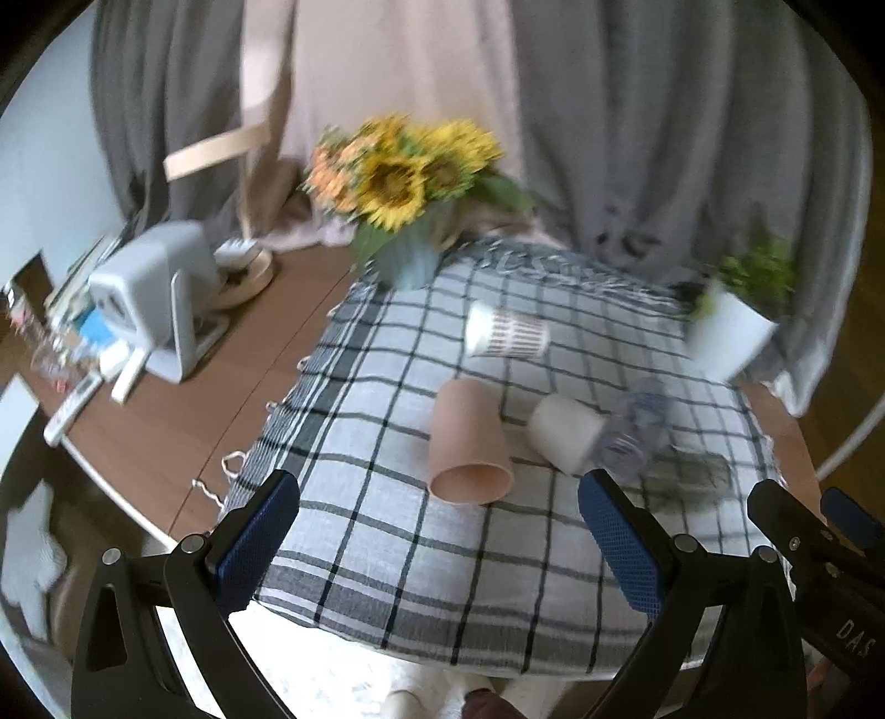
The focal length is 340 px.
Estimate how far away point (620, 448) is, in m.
0.30
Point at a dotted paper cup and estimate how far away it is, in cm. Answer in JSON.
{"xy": [496, 331], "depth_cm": 39.3}
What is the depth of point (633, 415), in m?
0.30
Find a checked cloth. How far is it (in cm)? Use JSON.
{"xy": [505, 588], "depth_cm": 24.5}
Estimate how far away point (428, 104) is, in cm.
42.1
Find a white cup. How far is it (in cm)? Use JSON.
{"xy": [563, 428], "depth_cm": 29.6}
